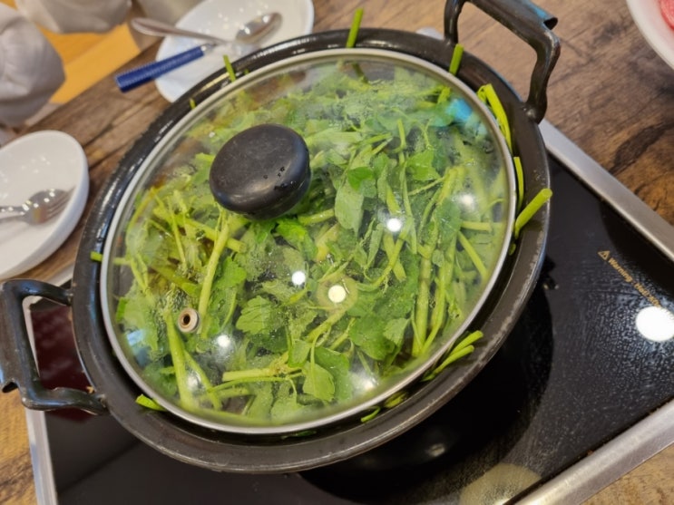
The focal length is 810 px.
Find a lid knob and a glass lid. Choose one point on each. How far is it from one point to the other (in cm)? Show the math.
Lid knob: at (261, 171), depth: about 48.7 cm
Glass lid: at (311, 252), depth: about 49.8 cm
Gap across the image: about 5.7 cm
Depth gap = 49.8 - 48.7 = 1.1 cm
Straight-line distance = sqrt(gap across the image^2 + depth gap^2) = sqrt(5.7^2 + 1.1^2) = 5.8 cm
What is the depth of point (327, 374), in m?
0.473
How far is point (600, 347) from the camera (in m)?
0.528
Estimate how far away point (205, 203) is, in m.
0.544
